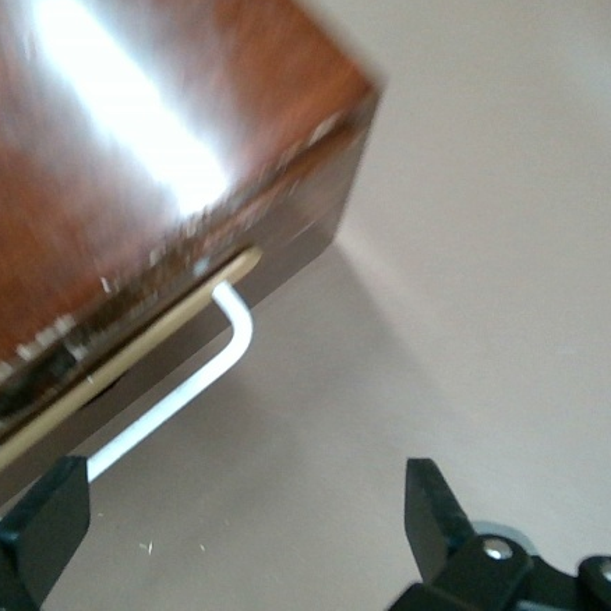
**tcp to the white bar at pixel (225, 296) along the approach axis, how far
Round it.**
Around 6 centimeters

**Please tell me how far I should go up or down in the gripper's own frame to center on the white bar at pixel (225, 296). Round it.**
Up by 5 centimeters

